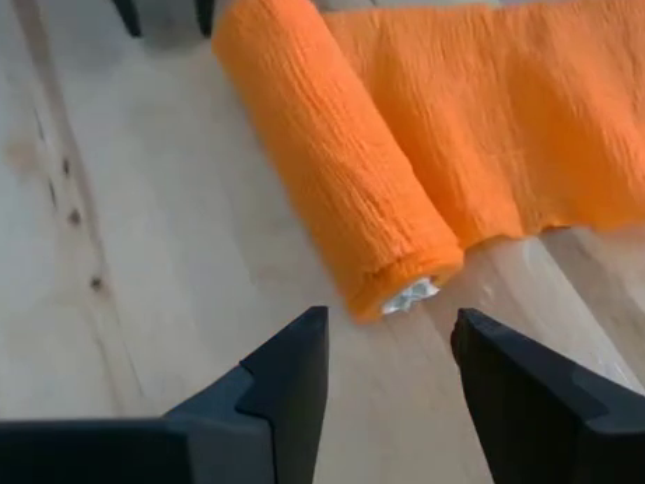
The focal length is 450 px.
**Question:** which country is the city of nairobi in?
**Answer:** nairobi is in kenya.

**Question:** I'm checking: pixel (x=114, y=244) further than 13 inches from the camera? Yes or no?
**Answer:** No.

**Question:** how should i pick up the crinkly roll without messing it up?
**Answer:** grip it gently around the rolled part and support the loose sheet so it doesn't tear or unwind more.

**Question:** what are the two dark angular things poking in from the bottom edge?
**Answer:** the gripper's fingers

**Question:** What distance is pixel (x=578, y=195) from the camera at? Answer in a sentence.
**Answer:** I'd say 5.5 inches.

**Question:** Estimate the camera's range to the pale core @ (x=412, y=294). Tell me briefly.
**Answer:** Around 5.0 inches.

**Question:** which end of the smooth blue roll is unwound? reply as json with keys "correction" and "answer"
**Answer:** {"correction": "the roll is orange and crinkly, not smooth and blue", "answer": "the loose sheet trails off to the right of the roll"}

